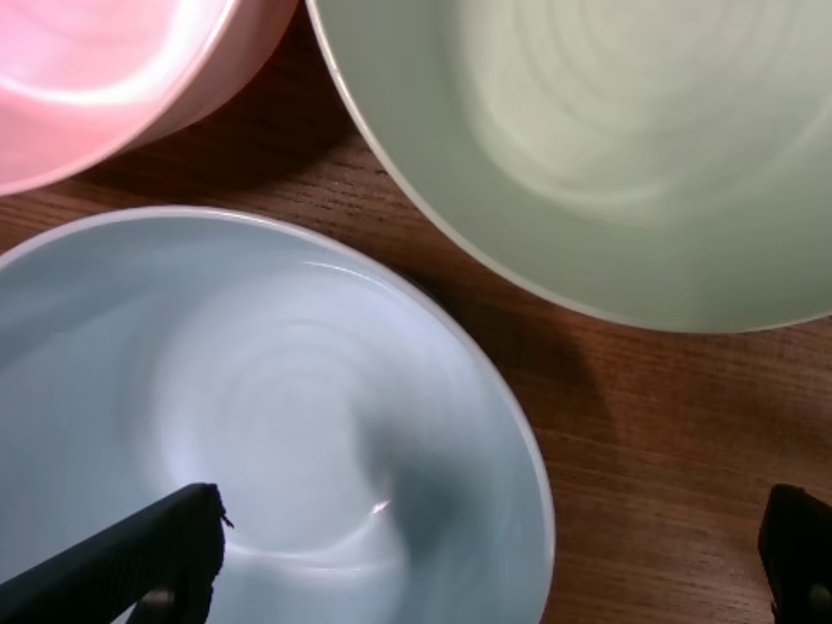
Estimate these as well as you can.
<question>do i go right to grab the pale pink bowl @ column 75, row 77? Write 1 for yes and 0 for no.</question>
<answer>0</answer>
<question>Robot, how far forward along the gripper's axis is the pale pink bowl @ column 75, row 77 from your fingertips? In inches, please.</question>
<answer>2.6 in</answer>
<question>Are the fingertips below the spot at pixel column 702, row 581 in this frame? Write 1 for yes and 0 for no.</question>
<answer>0</answer>
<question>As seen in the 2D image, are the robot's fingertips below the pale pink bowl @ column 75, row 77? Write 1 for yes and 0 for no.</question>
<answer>1</answer>
